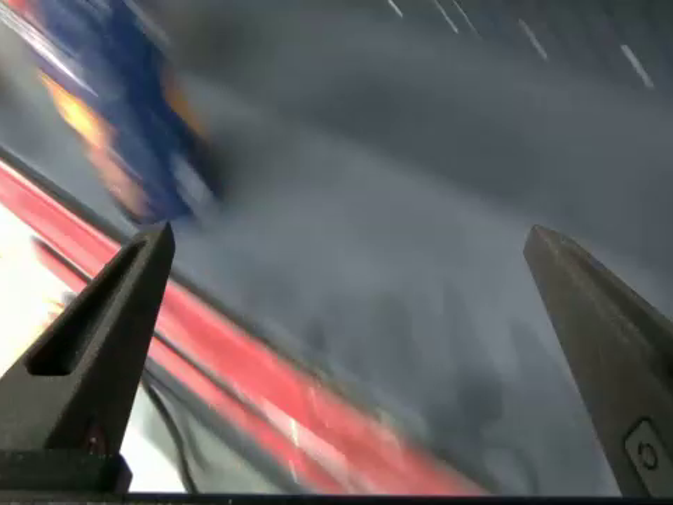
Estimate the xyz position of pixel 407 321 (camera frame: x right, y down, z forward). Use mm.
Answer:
(41, 41, 266)

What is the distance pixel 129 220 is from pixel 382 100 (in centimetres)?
21.8

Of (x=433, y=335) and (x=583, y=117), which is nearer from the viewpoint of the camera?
(x=433, y=335)

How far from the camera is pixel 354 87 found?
0.387 meters

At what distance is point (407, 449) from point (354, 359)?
53 millimetres

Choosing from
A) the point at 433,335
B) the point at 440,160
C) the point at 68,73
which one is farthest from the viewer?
the point at 440,160

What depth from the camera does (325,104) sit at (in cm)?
37.5

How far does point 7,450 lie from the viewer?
0.060 m

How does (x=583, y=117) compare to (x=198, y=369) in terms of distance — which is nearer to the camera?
(x=198, y=369)

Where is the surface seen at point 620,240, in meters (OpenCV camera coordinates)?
(0.180, -0.008, 0.294)

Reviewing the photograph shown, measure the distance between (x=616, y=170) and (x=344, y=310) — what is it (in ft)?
0.730

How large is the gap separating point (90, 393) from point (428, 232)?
0.250 metres

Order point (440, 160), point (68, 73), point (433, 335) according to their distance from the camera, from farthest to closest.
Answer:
point (440, 160)
point (433, 335)
point (68, 73)

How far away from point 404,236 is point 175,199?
148 mm

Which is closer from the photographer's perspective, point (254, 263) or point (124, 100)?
point (124, 100)

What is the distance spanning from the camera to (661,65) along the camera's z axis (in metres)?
0.317

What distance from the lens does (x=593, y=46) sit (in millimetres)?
332

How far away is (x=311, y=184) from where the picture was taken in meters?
0.326

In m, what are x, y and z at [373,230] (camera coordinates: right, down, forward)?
(0.024, -0.014, 0.302)

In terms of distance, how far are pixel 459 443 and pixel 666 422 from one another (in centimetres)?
16.9

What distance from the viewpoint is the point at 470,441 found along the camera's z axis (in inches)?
9.12

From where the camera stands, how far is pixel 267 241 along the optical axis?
11.77 inches

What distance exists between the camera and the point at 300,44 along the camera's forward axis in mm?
427
